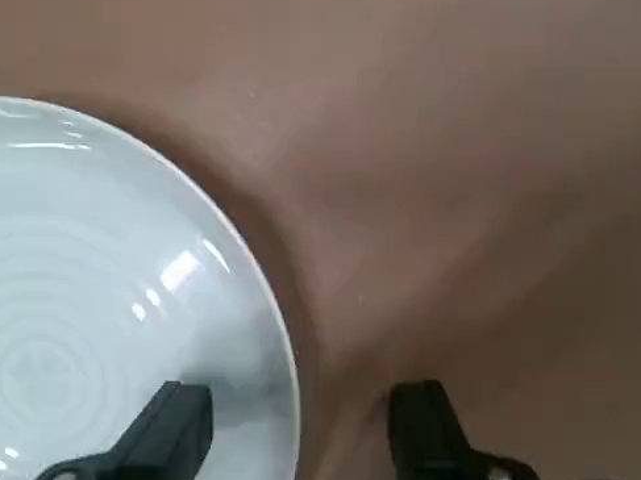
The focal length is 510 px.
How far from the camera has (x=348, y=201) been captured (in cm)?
15.8

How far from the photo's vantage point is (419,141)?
153 mm

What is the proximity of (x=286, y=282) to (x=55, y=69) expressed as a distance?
0.331 feet

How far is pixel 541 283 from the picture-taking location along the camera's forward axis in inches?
6.00

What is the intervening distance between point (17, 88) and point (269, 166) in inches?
3.42

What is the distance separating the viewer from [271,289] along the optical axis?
0.535 ft

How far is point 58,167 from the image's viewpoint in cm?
16.3

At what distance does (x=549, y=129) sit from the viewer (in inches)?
5.82

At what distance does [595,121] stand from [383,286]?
3.13 inches

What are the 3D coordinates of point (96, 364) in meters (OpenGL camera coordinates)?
(-0.074, -0.042, -0.171)

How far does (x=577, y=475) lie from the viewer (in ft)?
0.514

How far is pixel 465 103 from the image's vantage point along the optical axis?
0.150 meters

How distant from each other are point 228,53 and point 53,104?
0.060 m

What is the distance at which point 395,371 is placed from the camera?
16.1cm

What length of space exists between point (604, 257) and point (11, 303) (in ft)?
0.627

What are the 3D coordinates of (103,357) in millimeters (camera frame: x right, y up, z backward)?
(-72, -39, -171)

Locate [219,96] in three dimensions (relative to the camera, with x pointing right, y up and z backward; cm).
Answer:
(-3.1, 4.5, -15.9)

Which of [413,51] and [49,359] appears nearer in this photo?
[413,51]

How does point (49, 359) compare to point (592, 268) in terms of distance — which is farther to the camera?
point (49, 359)

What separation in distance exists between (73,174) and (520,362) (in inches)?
5.99
